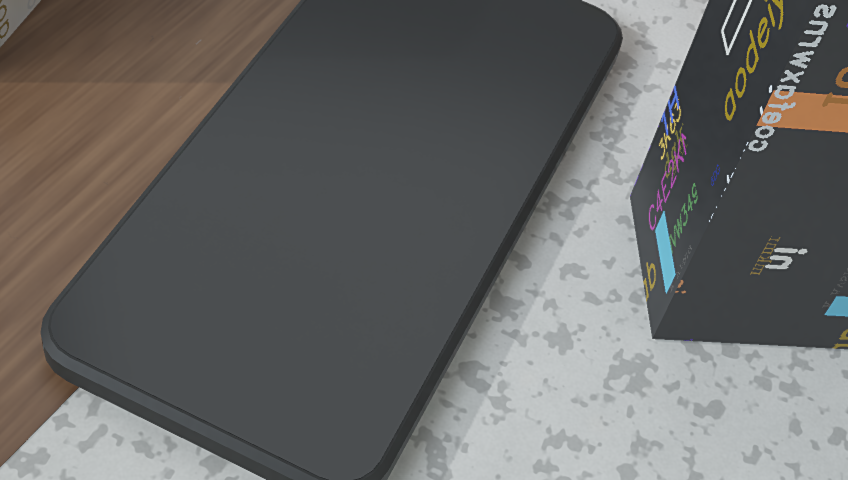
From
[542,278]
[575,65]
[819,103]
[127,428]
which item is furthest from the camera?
[575,65]

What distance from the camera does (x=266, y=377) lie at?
25.2 centimetres

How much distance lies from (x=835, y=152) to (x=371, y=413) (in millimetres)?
97

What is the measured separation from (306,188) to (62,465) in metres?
0.076

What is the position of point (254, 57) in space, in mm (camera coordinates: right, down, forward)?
(-39, -42, 305)

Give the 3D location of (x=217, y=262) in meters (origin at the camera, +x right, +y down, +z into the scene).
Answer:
(-0.041, 0.005, 0.267)

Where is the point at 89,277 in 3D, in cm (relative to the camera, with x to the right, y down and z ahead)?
(-6.6, 0.7, 26.0)

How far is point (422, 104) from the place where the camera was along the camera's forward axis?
0.301 metres

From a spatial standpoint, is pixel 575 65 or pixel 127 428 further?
pixel 575 65

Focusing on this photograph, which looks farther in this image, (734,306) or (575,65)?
(575,65)

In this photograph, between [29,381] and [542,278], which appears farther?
[542,278]

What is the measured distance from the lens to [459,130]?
29.8 cm

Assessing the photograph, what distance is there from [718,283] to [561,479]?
50mm

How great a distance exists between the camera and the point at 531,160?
11.62 inches

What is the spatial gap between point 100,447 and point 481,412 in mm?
74

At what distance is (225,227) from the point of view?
0.272 metres

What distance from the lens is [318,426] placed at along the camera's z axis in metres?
0.247

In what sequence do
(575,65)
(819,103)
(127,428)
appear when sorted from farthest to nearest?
(575,65) > (127,428) > (819,103)

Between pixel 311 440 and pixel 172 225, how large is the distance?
0.057 metres

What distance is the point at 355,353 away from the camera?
0.258m

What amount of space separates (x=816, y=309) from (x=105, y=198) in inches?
5.92

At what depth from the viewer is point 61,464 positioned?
0.803ft

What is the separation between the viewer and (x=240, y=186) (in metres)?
0.279
